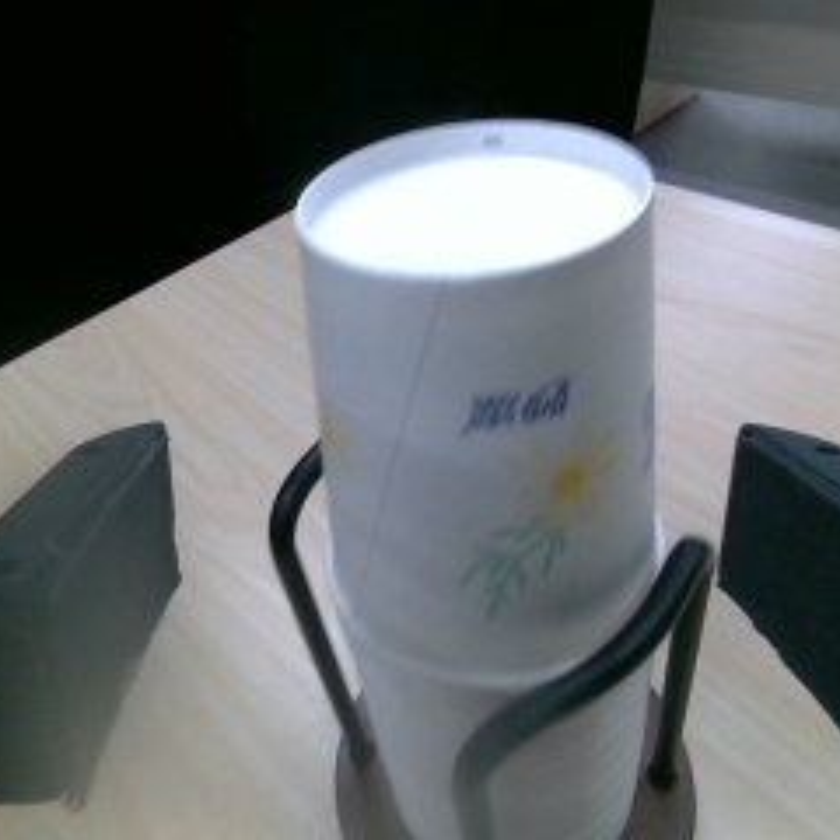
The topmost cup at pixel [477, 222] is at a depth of 4.3in.
